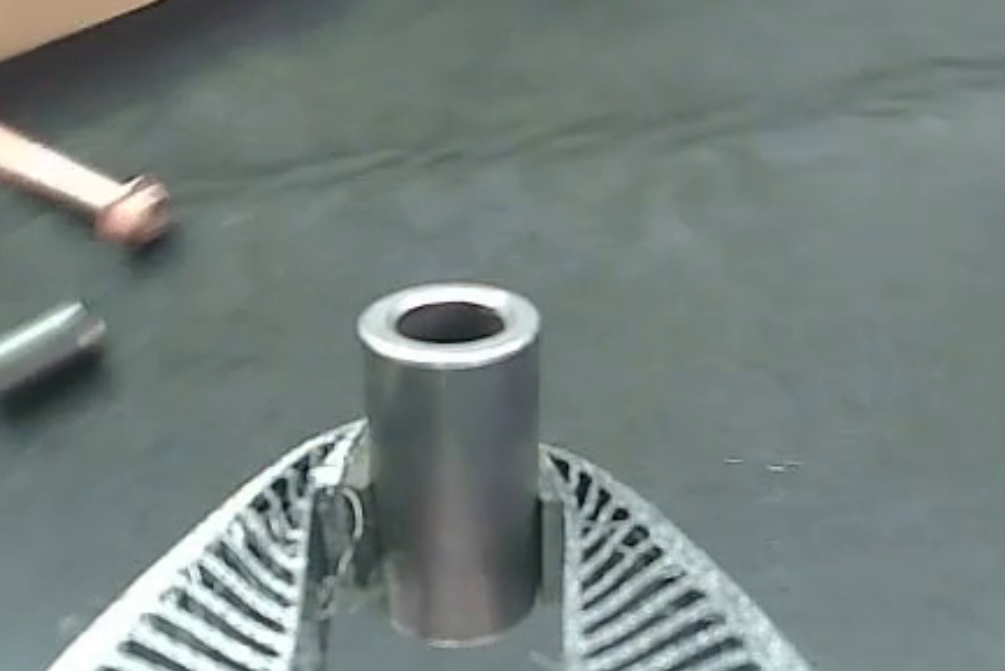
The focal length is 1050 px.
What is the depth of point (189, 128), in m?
0.340
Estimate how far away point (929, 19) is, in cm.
34.2
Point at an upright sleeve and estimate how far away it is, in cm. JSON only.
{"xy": [449, 374], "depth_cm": 11.5}
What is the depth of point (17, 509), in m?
0.301
